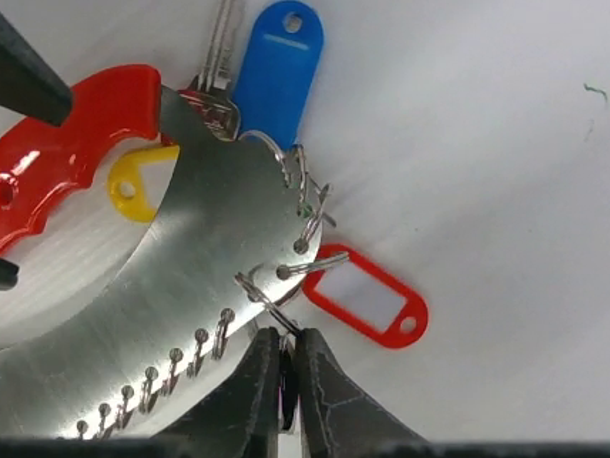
If someone said the yellow tag at pixel (128,196) is to the right of the blue-tagged key at pixel (271,94) in this photo, would they be right?
a. yes
b. no
=> b.
Sliding the camera sideways to centre the yellow tag at pixel (128,196), which way should it move, right or left?
a. left
b. right
=> a.
